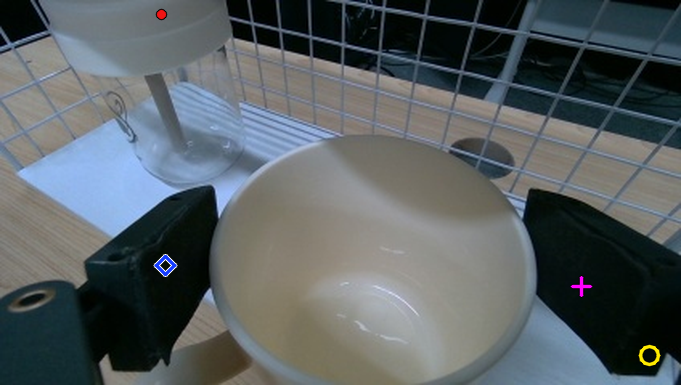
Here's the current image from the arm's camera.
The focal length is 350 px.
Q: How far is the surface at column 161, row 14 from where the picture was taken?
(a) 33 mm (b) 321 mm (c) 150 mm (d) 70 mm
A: c
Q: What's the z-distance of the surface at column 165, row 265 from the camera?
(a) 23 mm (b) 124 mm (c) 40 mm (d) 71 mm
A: d
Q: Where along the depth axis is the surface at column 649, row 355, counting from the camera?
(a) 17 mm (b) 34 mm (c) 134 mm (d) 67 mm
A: d
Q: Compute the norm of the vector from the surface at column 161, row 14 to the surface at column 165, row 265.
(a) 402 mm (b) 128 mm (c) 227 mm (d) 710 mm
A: b
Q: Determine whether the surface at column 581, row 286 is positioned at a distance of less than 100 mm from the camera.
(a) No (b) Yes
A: b
